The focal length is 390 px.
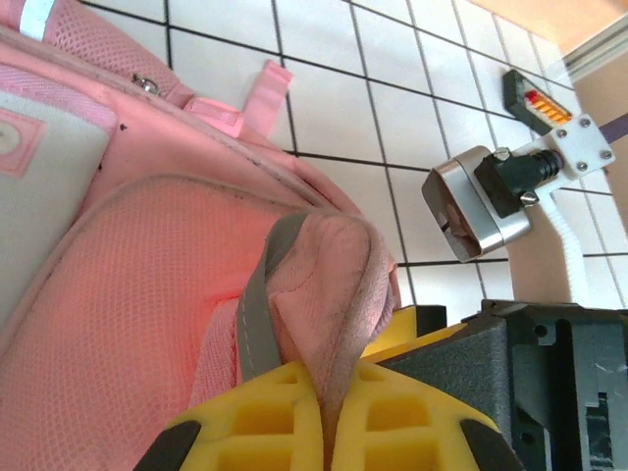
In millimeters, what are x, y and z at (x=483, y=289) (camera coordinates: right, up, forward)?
(177, -54, 401)

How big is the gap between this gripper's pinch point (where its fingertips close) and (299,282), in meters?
0.029

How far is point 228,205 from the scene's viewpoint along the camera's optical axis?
24.9cm

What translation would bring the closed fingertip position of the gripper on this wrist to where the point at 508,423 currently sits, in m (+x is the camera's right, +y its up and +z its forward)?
(0.047, -0.011, 0.000)

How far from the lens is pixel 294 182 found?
28.4cm

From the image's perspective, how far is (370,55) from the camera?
0.421 metres

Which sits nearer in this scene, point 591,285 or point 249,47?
point 249,47

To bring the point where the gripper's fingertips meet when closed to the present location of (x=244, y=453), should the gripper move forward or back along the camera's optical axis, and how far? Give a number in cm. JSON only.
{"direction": "back", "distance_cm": 3.5}

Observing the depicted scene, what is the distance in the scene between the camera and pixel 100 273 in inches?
7.72

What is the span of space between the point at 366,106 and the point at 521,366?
33.8 cm

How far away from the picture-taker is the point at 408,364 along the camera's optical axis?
3.87 inches

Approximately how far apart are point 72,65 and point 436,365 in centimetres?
23.7

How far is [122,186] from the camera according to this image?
0.226m

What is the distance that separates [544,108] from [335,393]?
24.42 inches

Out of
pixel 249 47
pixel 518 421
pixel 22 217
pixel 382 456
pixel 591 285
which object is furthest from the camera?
pixel 591 285

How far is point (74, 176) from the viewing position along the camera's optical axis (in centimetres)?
21.8

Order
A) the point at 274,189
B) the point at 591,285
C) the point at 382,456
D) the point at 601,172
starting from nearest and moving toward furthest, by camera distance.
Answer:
1. the point at 382,456
2. the point at 274,189
3. the point at 591,285
4. the point at 601,172

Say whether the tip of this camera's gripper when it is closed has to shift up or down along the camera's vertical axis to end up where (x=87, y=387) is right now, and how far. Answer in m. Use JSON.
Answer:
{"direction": "down", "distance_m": 0.033}

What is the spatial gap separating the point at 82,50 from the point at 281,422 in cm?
23.3

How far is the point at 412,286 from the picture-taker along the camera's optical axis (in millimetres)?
353

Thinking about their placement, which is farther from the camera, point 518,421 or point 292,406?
point 518,421

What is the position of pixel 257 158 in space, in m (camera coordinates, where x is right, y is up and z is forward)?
(-0.037, 0.053, 0.261)

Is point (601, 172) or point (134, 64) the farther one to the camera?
point (601, 172)

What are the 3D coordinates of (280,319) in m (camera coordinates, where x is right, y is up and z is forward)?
(-0.009, -0.023, 0.110)

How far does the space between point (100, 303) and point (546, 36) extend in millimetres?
818

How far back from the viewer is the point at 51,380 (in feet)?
0.565

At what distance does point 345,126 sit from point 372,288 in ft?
0.993
